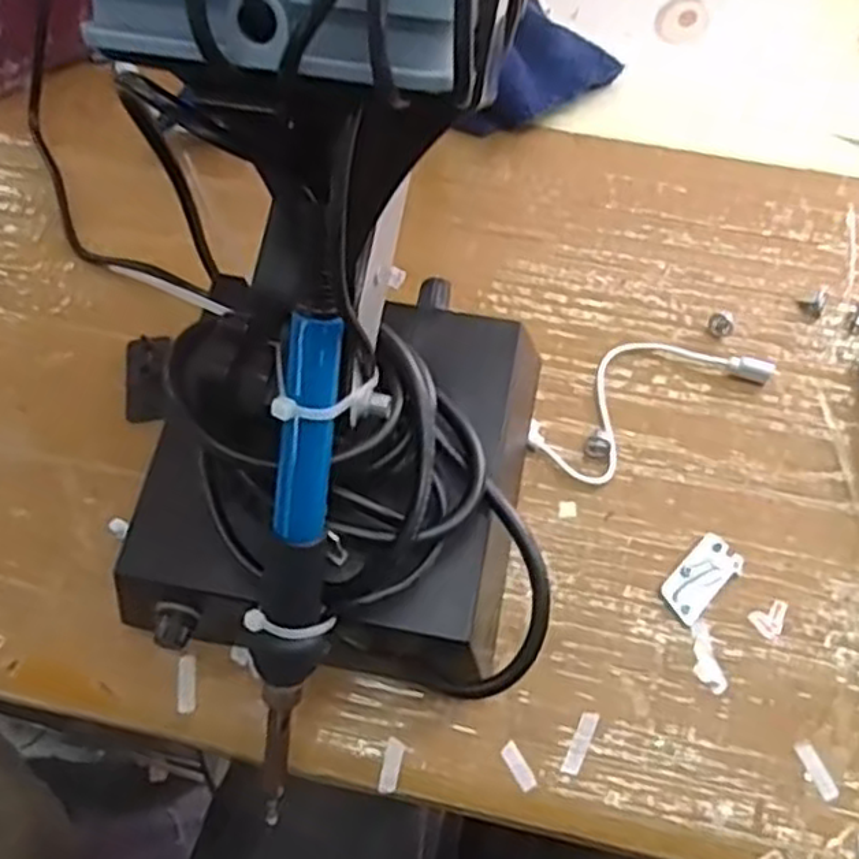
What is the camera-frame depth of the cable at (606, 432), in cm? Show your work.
Opposite edges: (570, 479), (763, 359)
Actual span across the line of sight: about 9.6 cm
Span in the image = sqrt((763 - 570)^2 + (479 - 359)^2) = 227 px
Focal length: about 850 px
Distance = focal length * actual span / span in the image = 850 * 9.6 / 227 = 35.9 cm
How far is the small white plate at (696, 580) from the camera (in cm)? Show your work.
Opposite edges: (729, 546), (671, 610)
Actual span across the line of sight: about 3.3 cm
Span in the image = sqrt((729 - 671)^2 + (610 - 546)^2) = 86 px
Distance = focal length * actual span / span in the image = 850 * 3.3 / 86 = 32.6 cm
